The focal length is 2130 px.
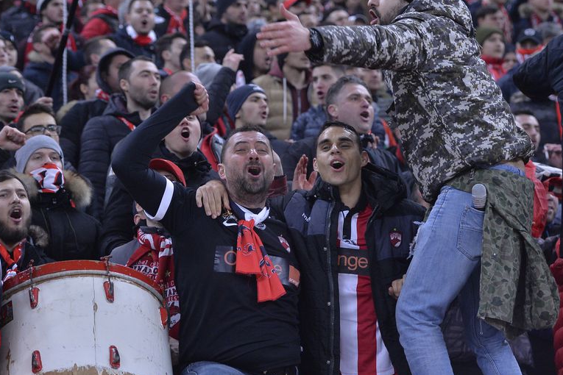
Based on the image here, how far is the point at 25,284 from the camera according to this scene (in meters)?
10.6

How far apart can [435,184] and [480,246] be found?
445 mm

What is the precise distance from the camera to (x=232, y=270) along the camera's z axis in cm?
1147

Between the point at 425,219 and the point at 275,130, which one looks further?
the point at 275,130

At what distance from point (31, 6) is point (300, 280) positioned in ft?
45.4

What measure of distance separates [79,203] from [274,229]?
9.39 feet

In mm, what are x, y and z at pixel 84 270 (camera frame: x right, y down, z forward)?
(-975, 413, 10567)

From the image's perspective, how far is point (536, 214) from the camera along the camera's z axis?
467 inches

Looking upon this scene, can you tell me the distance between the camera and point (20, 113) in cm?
1667

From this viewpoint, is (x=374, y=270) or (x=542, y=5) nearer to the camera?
(x=374, y=270)

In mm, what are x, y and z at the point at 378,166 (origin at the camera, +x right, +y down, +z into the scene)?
(597, -129, 13081)

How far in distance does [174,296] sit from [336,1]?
18627mm

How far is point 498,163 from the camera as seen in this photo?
1089cm

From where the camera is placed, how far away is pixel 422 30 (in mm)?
10323

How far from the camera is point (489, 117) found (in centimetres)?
1077

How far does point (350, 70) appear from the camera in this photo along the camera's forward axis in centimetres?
2068

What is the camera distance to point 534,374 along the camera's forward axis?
46.9ft

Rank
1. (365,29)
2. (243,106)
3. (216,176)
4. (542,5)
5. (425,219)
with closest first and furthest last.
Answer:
(365,29) → (425,219) → (216,176) → (243,106) → (542,5)

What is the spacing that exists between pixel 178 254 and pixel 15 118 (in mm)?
5863

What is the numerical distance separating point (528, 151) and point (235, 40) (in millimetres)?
12507

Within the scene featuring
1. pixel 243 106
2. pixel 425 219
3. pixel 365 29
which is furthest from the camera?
pixel 243 106

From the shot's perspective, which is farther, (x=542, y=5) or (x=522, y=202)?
(x=542, y=5)

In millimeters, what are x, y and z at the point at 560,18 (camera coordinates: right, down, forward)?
(4071, -2476, 30973)
